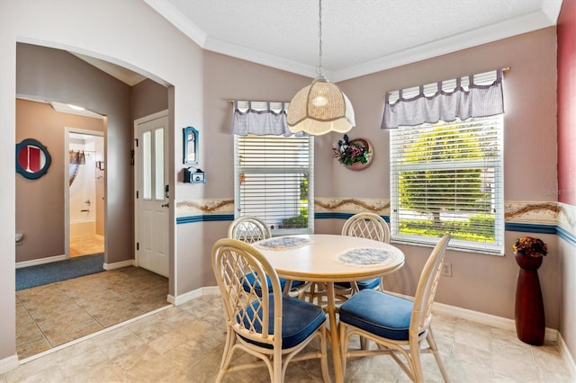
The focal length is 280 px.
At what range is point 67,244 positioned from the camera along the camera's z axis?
4.41 metres

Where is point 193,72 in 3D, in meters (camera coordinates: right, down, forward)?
(-1.00, -1.27, 2.93)

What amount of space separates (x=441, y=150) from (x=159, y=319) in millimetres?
3061

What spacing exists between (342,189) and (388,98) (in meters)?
1.13

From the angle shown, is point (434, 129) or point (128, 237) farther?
point (128, 237)

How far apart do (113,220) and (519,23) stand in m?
5.04

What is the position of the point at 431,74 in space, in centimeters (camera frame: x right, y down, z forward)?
(143, -117, 275)

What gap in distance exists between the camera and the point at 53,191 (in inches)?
169

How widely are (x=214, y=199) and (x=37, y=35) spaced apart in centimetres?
186

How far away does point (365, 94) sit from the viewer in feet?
10.4

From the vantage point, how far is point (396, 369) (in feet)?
5.84

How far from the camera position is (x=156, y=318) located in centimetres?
246

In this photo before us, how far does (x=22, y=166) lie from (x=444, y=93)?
5.57 metres

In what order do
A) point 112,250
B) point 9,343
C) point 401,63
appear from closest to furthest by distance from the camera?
point 9,343 < point 401,63 < point 112,250

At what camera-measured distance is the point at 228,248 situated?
1358 mm

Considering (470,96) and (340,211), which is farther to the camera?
(340,211)

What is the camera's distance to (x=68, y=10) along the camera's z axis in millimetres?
1963

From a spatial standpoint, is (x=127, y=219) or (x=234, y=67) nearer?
(x=234, y=67)

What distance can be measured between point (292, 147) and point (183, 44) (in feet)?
5.18

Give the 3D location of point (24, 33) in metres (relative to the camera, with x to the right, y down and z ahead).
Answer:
(-1.68, -1.01, 1.76)

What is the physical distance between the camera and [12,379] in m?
1.66

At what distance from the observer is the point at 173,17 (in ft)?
8.54

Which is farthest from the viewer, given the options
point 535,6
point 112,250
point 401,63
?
point 112,250
